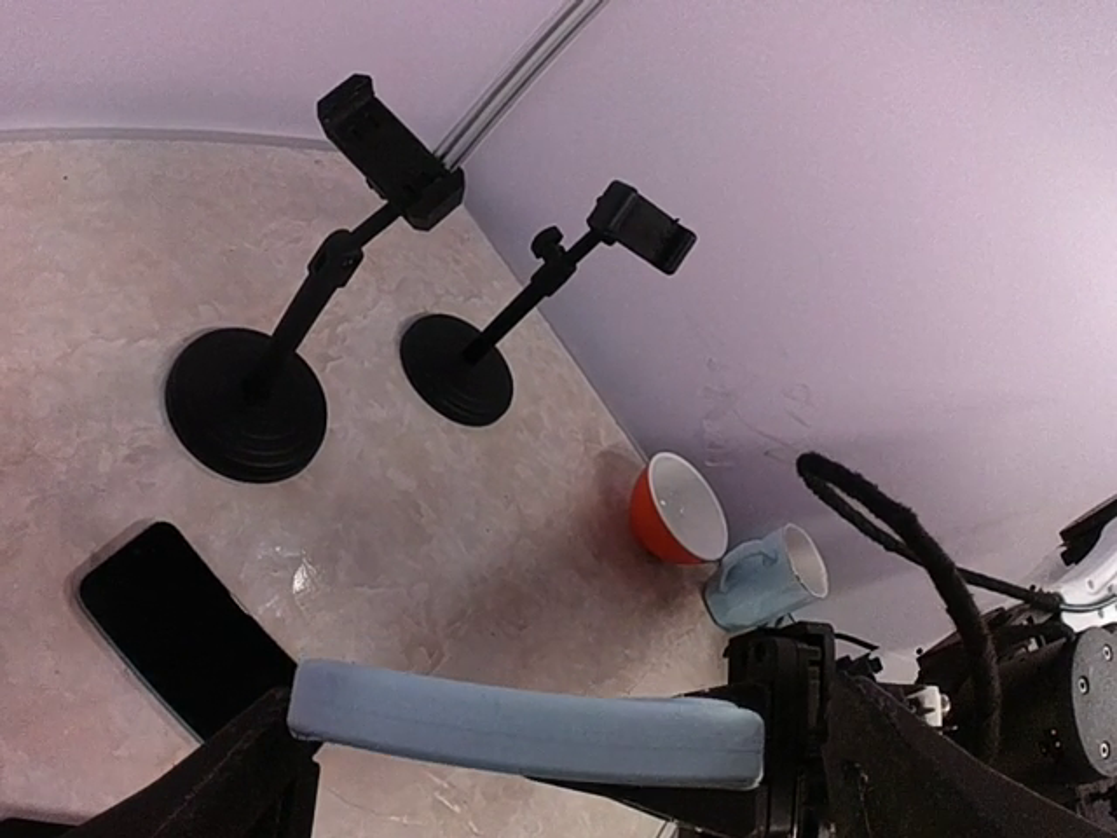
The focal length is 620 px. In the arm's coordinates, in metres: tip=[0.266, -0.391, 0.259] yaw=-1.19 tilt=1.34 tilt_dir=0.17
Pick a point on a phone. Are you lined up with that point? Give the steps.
Phone: pixel (152, 597)
Where the gripper would land, going straight down: (568, 725)
Gap right in the image ≈ -0.064 m
Gap up in the image ≈ 0.092 m
Image right, in the arm's axes = (cos(yaw), sin(yaw)) = (cos(-1.19), sin(-1.19)) = (0.372, -0.928)
Image up, in the arm's axes = (-sin(yaw), cos(yaw)) = (0.928, 0.372)
Move = gap right × image right + gap up × image up = -0.064 × (0.372, -0.928) + 0.092 × (0.928, 0.372) = (0.062, 0.094) m
New position = tip + move = (0.266, -0.391) + (0.062, 0.094) = (0.328, -0.297) m
Length of the move = √(0.062² + 0.094²) = 0.113 m
Lined up (within 0.02 m)? 0.113 ≥ 0.02, so no
